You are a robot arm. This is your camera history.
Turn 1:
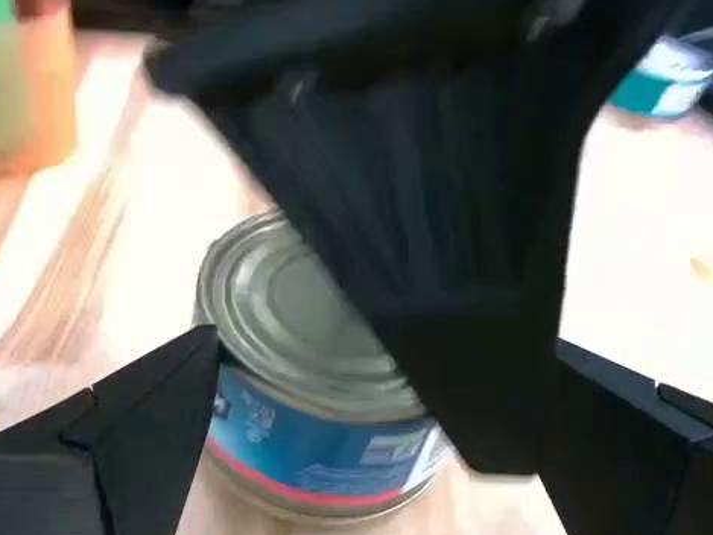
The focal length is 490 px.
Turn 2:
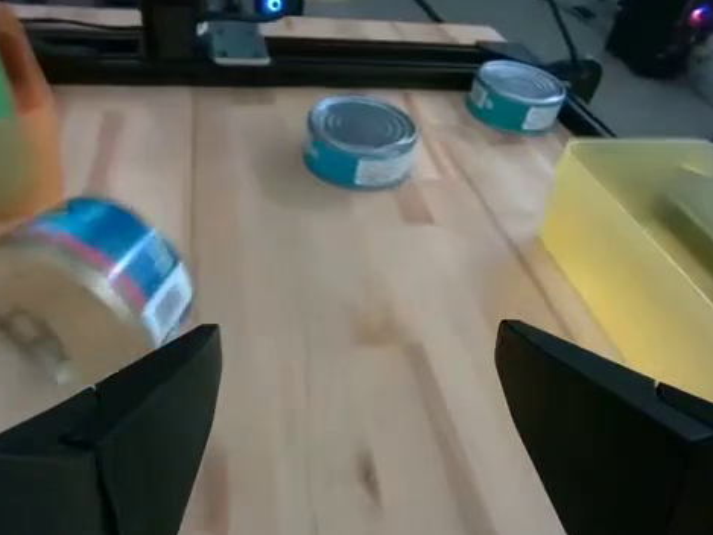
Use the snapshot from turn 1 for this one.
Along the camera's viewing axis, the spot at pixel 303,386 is 10 cm out.
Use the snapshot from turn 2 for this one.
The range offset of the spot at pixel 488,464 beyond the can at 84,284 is 6 cm.
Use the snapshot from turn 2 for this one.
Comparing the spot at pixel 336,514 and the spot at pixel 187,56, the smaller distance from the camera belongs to the spot at pixel 336,514.
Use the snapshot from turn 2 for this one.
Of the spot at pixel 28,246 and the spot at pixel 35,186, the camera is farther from the spot at pixel 35,186.
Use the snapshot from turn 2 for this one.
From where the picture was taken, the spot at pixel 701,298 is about 24 cm away.
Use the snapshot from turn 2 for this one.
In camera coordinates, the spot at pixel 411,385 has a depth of 26 cm.
